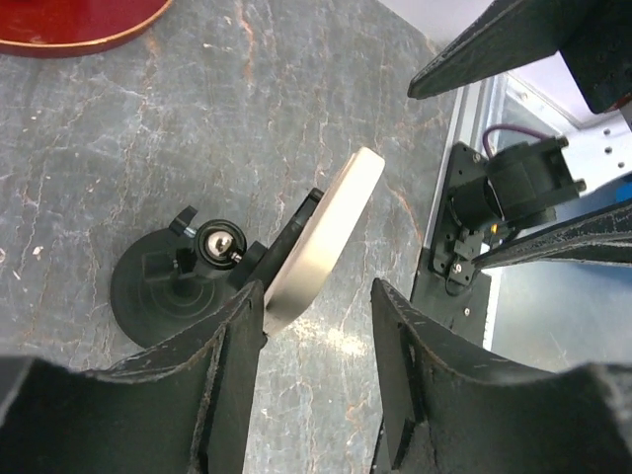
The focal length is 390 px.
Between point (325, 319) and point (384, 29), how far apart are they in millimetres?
417

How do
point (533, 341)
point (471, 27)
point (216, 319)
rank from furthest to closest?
point (533, 341), point (471, 27), point (216, 319)

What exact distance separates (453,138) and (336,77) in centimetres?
19.1

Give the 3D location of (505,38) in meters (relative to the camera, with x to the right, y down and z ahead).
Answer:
(0.078, -0.085, 0.163)

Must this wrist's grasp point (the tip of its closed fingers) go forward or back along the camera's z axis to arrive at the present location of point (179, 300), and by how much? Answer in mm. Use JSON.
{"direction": "forward", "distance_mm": 180}

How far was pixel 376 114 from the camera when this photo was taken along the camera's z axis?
0.499 m

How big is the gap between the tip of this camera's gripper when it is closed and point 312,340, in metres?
0.252

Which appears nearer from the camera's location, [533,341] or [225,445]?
[225,445]

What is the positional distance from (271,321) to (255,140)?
303mm

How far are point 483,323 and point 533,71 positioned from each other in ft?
1.459

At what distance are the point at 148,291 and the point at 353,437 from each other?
0.240 m

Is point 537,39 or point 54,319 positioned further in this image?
point 54,319

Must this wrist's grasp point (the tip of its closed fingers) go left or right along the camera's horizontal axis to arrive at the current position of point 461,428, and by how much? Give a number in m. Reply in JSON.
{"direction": "right", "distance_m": 0.022}

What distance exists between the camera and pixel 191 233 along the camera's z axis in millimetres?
194

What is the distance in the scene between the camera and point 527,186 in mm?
388

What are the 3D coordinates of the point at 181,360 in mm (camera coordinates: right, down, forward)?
(-27, 24, 75)

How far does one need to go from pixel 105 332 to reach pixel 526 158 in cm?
42.0

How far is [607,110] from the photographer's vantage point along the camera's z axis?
0.569 feet

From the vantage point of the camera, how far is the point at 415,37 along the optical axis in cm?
57.1

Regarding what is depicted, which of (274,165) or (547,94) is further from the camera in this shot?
(547,94)

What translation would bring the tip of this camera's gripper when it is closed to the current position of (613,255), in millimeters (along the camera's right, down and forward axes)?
(124, -12, 11)

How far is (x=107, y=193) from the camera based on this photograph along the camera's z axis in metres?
0.340

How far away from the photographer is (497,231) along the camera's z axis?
518 mm

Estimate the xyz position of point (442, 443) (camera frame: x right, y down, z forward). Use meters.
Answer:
(0.021, 0.035, 0.065)

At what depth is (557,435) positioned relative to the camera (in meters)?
0.037

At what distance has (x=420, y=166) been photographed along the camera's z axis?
508 millimetres

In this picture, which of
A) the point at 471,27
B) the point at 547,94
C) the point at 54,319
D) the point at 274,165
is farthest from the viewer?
the point at 547,94
